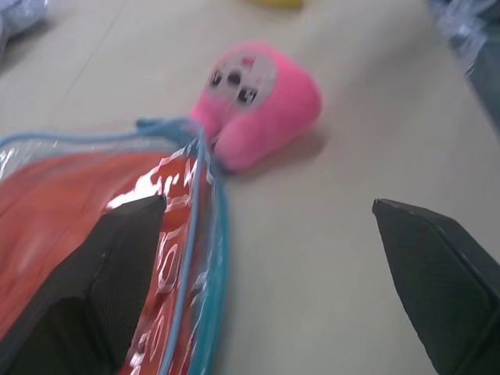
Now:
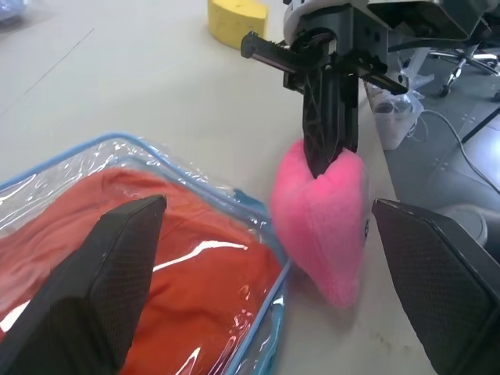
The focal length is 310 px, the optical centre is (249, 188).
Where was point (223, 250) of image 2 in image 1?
moved
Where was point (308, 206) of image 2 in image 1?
moved
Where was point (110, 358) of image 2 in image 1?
on the gripper
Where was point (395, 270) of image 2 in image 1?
on the gripper
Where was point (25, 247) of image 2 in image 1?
hidden
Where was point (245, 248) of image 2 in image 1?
moved
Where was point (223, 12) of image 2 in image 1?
out of view
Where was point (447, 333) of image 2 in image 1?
on the gripper
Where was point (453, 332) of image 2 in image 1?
on the gripper
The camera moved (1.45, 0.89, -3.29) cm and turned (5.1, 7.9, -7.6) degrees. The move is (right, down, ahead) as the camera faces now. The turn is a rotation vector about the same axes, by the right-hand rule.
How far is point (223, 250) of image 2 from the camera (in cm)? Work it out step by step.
Same point in image 1: it moved, so can't triangulate
Depth ≈ 19.4 cm
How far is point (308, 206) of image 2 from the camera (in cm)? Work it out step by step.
Same point in image 1: it moved, so can't triangulate
Depth ≈ 15.7 cm
